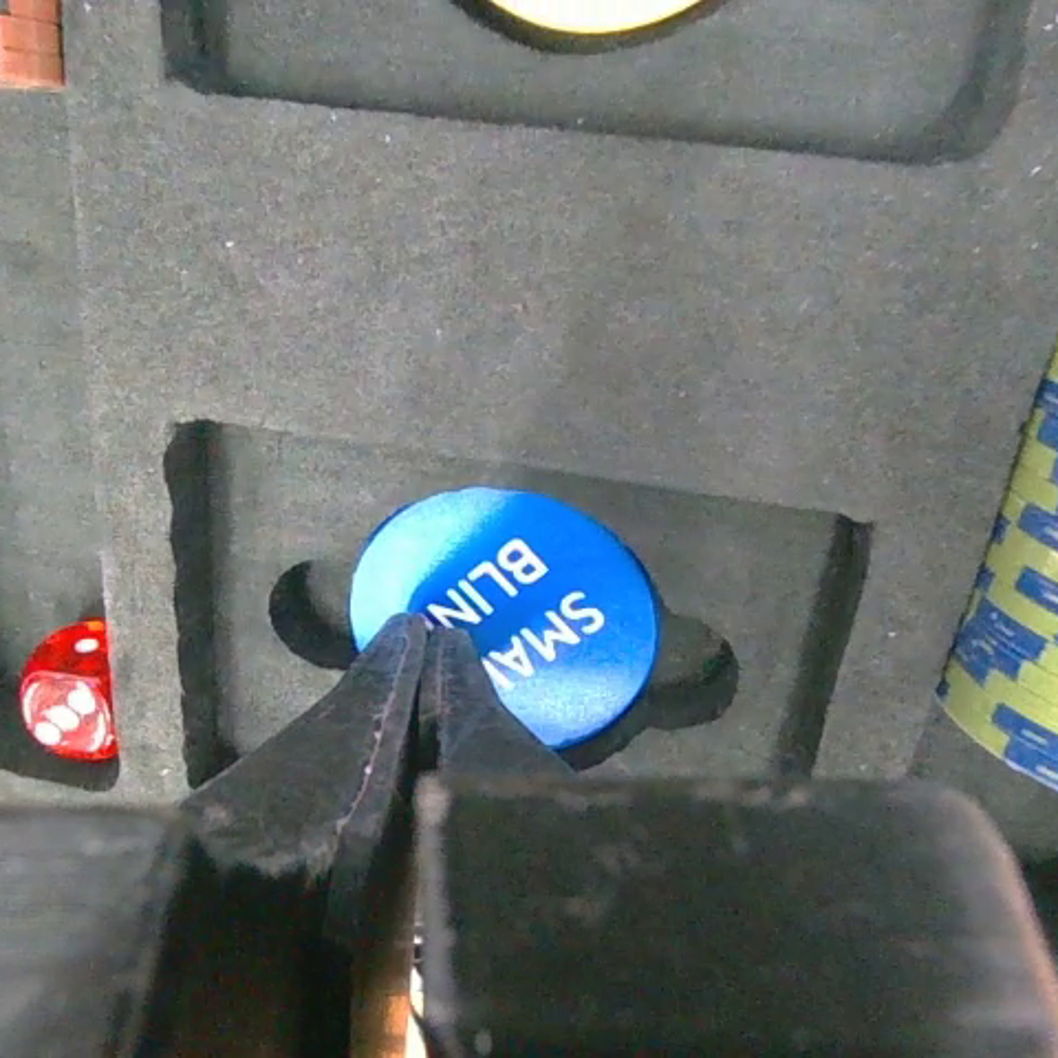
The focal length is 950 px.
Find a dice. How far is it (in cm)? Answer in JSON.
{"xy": [67, 721], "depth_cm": 15.5}
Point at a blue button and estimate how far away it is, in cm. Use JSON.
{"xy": [490, 560], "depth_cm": 13.9}
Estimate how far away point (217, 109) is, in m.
0.11
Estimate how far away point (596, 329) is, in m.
0.11
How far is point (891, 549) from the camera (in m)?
0.11
